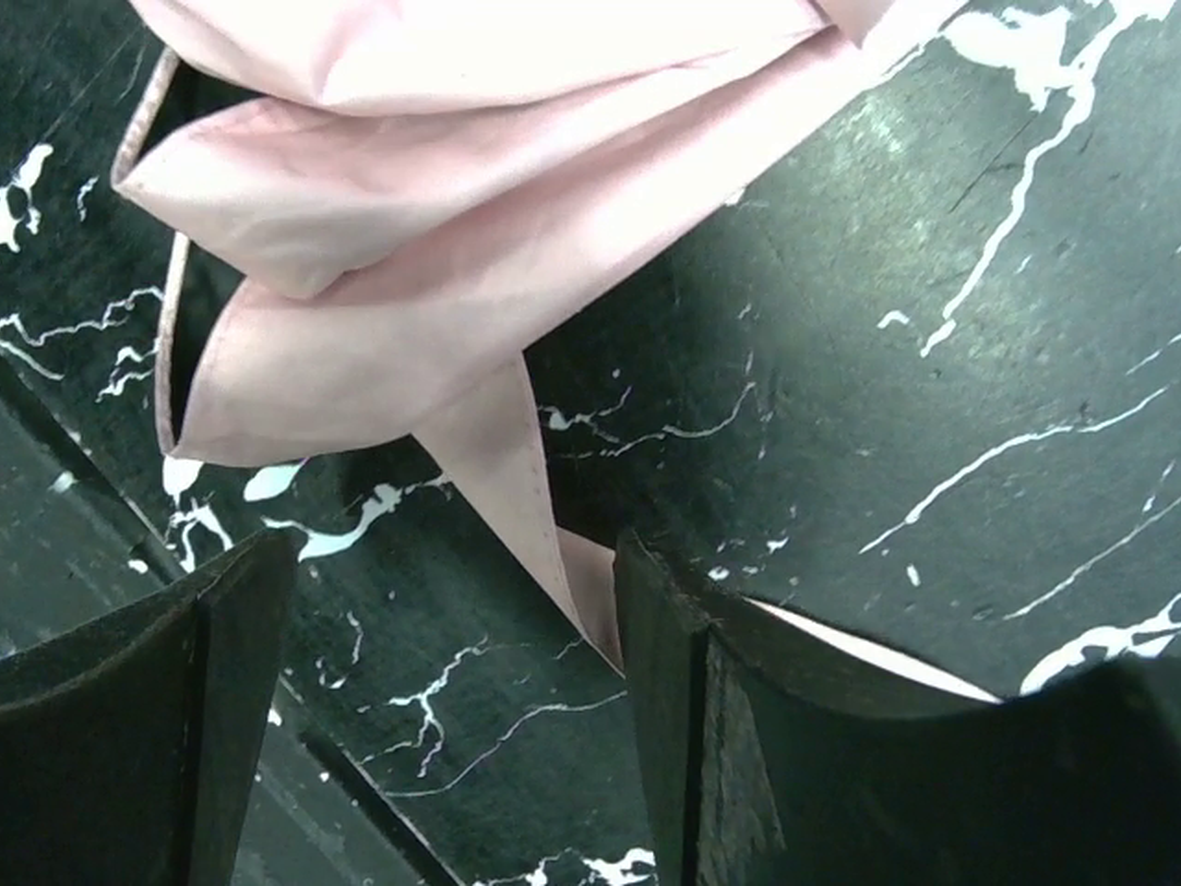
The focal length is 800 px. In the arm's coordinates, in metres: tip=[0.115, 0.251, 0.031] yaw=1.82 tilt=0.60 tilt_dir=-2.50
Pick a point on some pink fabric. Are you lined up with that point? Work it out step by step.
Pink fabric: at (493, 143)
Where the gripper would land if lowered vertically: (471, 514)
Error right in the image ≈ 0.016 m
Error up in the image ≈ 0.069 m
Image right, in the arm's axes = (cos(yaw), sin(yaw)) = (cos(1.82), sin(1.82)) = (-0.247, 0.969)
Image up, in the arm's axes = (-sin(yaw), cos(yaw)) = (-0.969, -0.247)
Move = error right · image right + error up · image up = 0.016 · (-0.247, 0.969) + 0.069 · (-0.969, -0.247) = (-0.071, -0.002) m
Goal = tip + move = (0.115, 0.251) + (-0.071, -0.002) = (0.044, 0.249) m
Length of the move = √((-0.071)² + (-0.002)²) = 0.071 m
Lined up (within 0.02 m)? 0.071 ≥ 0.02, so no
